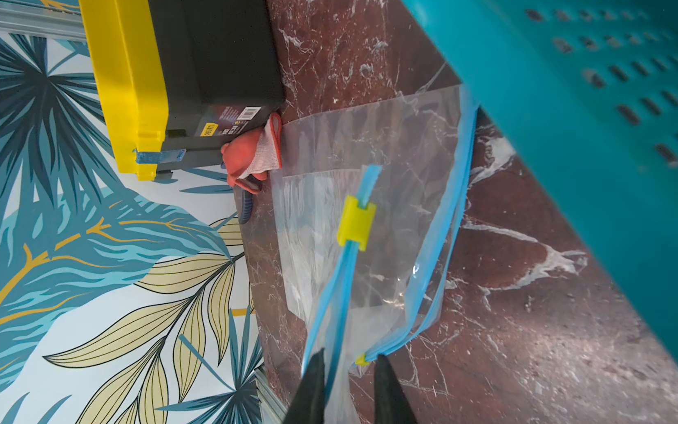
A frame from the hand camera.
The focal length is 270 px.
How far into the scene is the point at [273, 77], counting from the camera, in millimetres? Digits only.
341
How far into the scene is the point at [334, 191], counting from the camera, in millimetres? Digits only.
299
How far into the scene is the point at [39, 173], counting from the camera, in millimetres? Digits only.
490
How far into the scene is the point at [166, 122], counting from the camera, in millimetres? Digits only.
288
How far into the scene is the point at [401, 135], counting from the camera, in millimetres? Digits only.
217
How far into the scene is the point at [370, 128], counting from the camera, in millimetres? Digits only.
241
